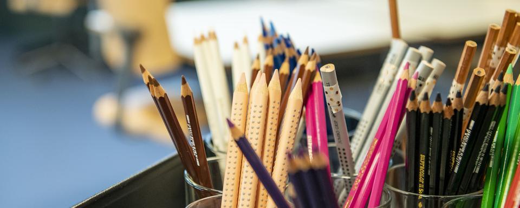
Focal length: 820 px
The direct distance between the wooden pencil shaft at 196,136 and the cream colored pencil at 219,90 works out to 11.8 centimetres.
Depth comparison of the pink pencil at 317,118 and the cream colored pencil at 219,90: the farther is the cream colored pencil.
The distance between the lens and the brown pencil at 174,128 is 60.7 centimetres.
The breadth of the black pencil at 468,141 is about 0.9 centimetres.
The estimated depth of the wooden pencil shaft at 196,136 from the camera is 61.3 centimetres.
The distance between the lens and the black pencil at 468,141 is 58.8 centimetres.
